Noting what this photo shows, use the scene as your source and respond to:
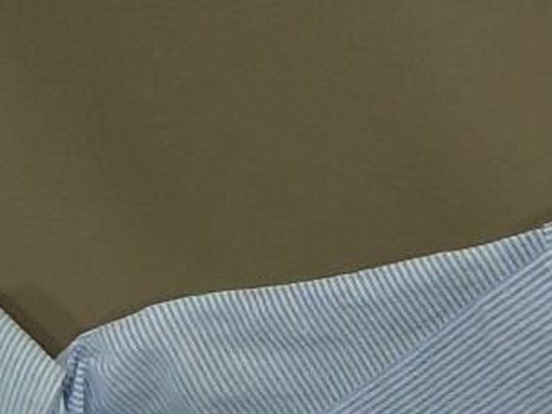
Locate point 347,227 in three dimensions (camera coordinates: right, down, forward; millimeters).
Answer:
(24, 7, 280)

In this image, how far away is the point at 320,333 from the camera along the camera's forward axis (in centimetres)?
28.5

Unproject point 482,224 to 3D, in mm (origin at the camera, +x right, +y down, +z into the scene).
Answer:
(67, 6, 267)

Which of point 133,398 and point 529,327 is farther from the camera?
point 133,398

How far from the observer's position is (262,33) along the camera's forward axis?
0.284 meters

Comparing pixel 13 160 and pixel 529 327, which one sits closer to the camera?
pixel 529 327

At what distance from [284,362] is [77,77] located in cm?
12.3

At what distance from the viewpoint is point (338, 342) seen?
0.284 meters

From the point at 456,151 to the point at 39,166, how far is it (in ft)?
0.489

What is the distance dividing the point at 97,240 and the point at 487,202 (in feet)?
0.454

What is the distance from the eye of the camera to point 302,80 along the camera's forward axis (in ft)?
0.922

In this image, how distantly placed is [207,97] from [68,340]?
0.103 metres

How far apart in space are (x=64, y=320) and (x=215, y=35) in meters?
0.116

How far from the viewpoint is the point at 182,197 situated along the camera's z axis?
0.974ft

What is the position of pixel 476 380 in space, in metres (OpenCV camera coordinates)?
(0.066, 0.057, 0.270)

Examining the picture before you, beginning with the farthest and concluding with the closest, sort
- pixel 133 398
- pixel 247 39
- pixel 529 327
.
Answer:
pixel 133 398
pixel 247 39
pixel 529 327

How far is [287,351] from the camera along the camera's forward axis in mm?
289

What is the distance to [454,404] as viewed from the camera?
0.896 ft

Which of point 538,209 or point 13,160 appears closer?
point 538,209

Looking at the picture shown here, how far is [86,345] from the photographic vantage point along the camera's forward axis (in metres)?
0.312

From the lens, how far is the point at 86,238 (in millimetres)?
309

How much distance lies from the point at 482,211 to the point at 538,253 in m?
0.022

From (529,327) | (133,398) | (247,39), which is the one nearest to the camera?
(529,327)
